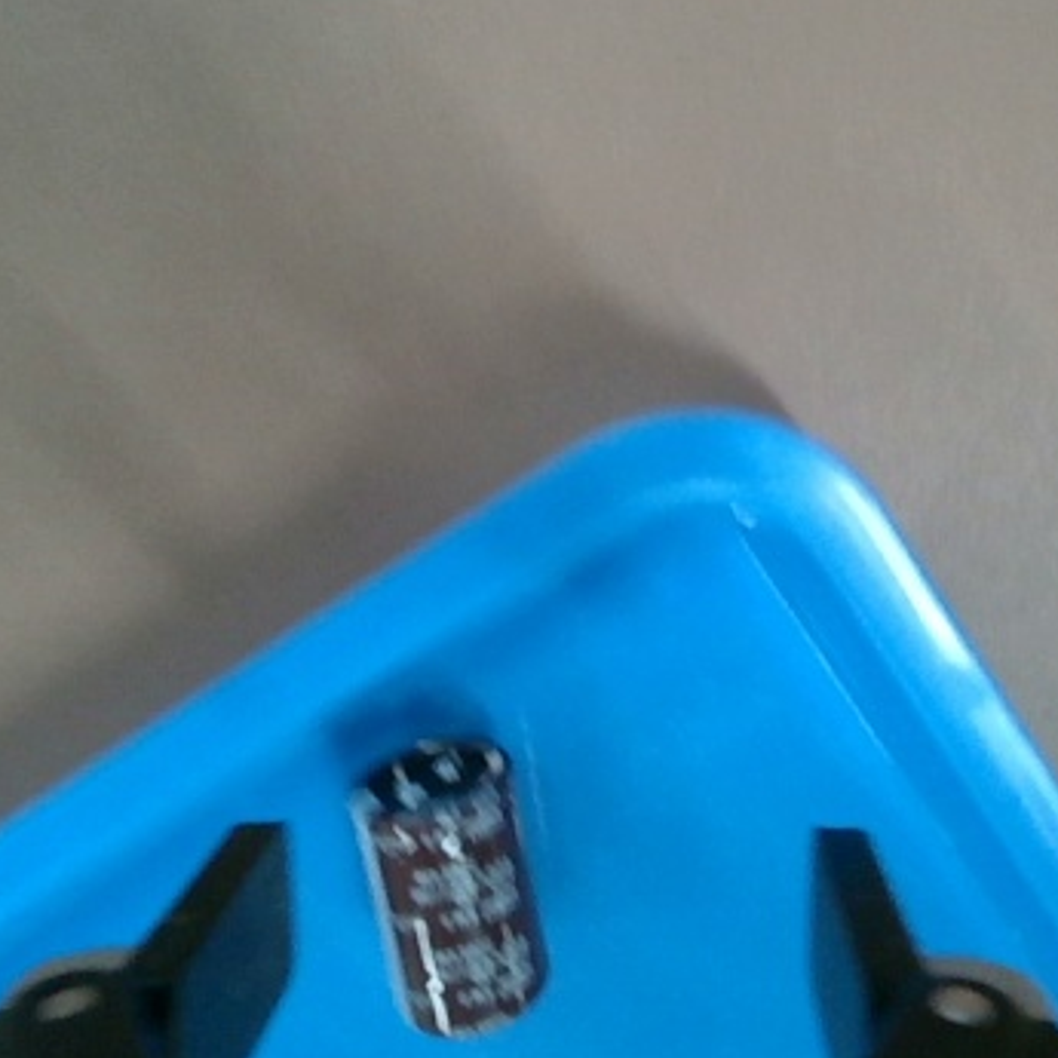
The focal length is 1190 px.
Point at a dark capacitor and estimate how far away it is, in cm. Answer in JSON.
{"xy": [449, 893], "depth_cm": 20.7}
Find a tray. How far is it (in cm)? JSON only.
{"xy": [921, 608], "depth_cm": 19.5}
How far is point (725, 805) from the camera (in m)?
0.237
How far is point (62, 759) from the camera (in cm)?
23.2
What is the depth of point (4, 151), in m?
0.204
